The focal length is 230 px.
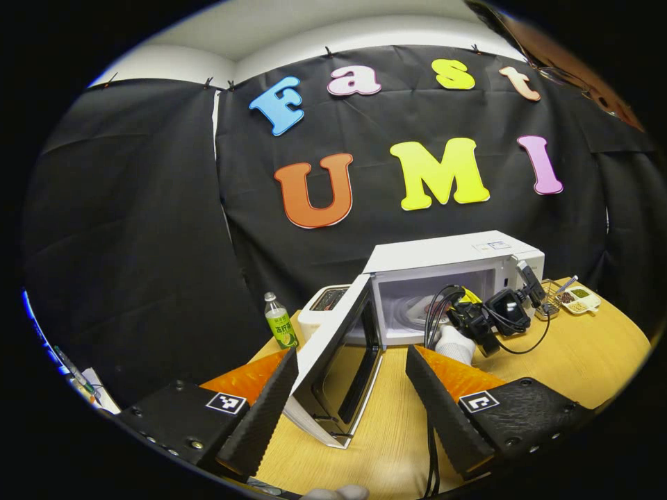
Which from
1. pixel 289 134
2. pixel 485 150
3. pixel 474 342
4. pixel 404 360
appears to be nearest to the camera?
pixel 474 342

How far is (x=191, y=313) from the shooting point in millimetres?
650

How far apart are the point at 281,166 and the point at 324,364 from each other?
78.0 centimetres

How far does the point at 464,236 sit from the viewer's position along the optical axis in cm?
56.7

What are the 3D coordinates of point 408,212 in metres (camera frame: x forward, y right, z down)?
(0.728, 0.259, -0.151)

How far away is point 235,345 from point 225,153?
2.885ft

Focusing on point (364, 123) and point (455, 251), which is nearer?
point (455, 251)

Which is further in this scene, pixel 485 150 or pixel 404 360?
pixel 485 150

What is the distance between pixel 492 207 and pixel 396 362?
0.67 m

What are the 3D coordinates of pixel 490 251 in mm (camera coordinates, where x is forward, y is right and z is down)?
(393, 336, 3)

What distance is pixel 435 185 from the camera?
68.6 centimetres

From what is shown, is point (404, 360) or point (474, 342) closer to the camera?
point (474, 342)

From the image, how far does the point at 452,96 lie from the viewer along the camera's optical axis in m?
0.58

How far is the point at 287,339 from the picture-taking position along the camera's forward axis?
0.53 m

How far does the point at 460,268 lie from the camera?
0.38 meters

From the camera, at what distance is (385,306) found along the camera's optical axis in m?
0.47

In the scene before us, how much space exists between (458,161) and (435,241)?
375 millimetres

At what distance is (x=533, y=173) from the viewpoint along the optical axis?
538 mm

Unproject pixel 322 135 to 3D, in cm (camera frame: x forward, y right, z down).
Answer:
(73.8, -5.5, -49.3)

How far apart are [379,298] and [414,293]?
21.7 centimetres

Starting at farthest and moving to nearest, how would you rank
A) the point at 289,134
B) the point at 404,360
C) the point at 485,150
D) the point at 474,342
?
the point at 289,134 → the point at 485,150 → the point at 404,360 → the point at 474,342

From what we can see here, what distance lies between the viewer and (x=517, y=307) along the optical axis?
0.773 feet

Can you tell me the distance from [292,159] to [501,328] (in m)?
0.85
